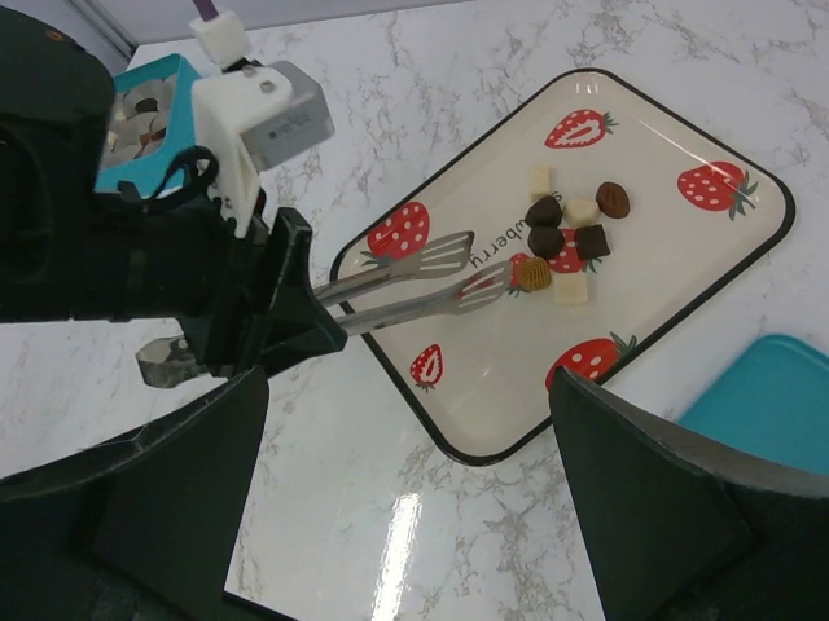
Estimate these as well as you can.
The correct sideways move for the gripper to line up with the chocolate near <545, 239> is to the right.
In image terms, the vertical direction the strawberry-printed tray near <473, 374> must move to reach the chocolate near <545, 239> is up.
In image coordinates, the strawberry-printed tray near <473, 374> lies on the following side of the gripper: right.
